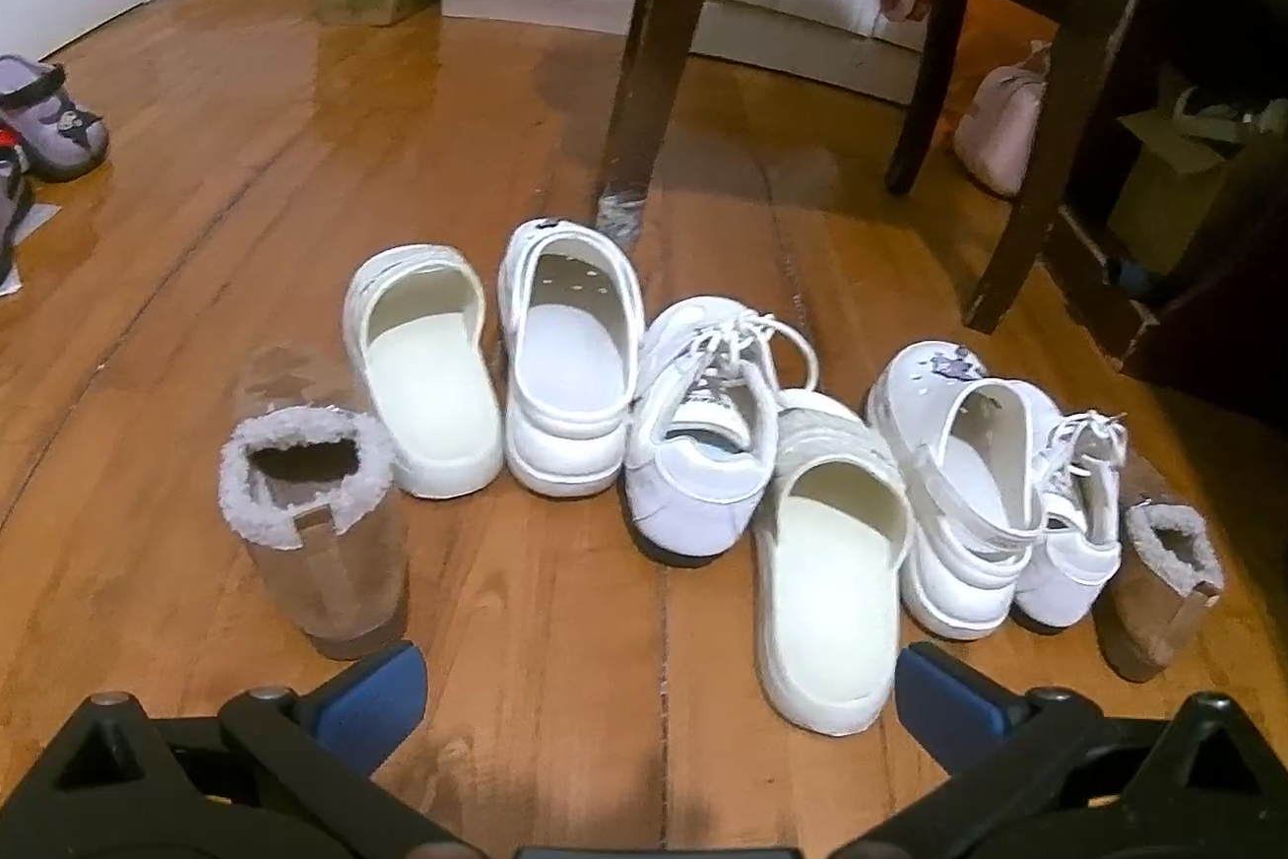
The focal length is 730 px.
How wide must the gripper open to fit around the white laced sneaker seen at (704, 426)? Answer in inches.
3.8

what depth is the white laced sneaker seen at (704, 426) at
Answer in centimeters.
46.3

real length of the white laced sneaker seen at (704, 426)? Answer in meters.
0.163

